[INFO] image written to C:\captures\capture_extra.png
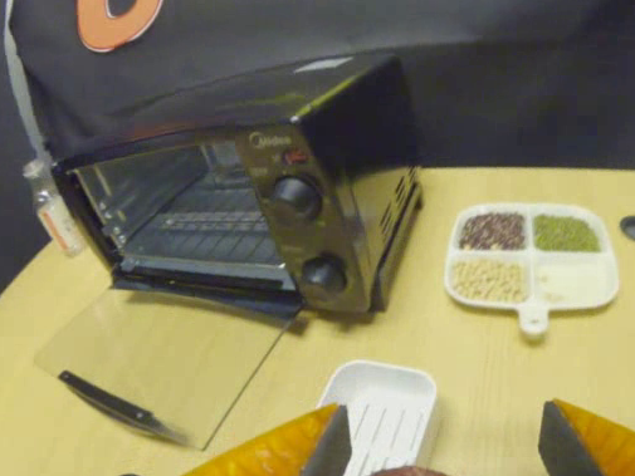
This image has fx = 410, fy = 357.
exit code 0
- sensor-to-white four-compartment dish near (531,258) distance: 32 cm.
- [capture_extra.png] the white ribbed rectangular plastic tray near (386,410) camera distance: 24 cm.
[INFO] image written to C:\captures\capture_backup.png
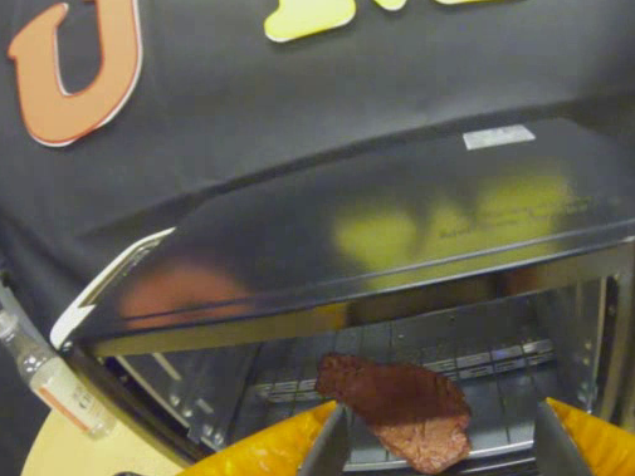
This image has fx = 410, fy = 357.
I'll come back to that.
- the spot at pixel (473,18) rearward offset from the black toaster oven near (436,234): 26 cm.
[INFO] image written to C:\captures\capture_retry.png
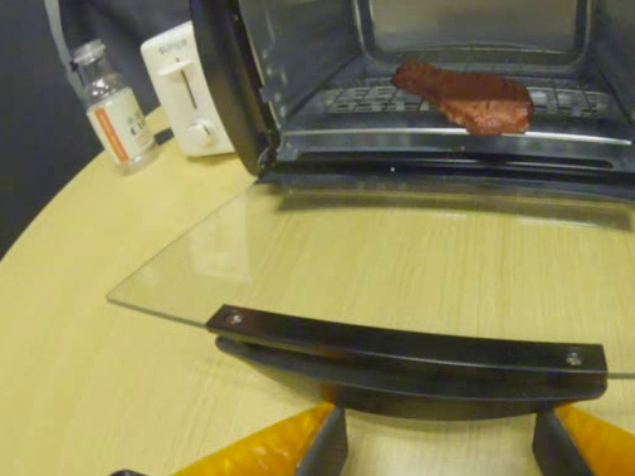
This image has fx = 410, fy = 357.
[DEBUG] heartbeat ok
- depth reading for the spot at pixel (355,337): 13 cm.
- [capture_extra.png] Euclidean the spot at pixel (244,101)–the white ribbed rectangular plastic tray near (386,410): 29 cm.
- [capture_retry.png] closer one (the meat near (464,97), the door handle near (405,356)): The door handle.
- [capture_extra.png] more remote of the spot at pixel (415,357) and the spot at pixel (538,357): The spot at pixel (415,357).
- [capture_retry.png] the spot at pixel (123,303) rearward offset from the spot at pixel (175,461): 12 cm.
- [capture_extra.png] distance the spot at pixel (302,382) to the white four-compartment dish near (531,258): 23 cm.
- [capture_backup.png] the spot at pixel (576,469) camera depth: 8 cm.
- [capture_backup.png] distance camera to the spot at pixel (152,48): 49 cm.
